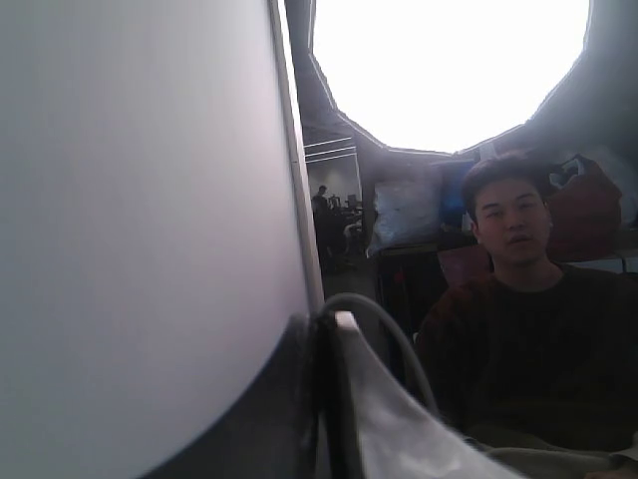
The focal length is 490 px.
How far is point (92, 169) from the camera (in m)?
0.696
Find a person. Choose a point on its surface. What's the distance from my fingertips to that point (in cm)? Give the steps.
Where the fingertips would meet: at (323, 348), depth ≈ 12.0 cm
Person: at (517, 298), depth ≈ 123.8 cm
Forward = object depth - fingertip depth = 123.8 - 12.0 = 111.8 cm
Right of the fingertips ≈ 50.2 cm
Down from the fingertips ≈ 17.3 cm
Distance = √(forward² + right² + down²) = √(111.8² + 50.2² + 17.3²) = 123.8 cm
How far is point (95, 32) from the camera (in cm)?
73.0
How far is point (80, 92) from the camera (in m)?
0.689
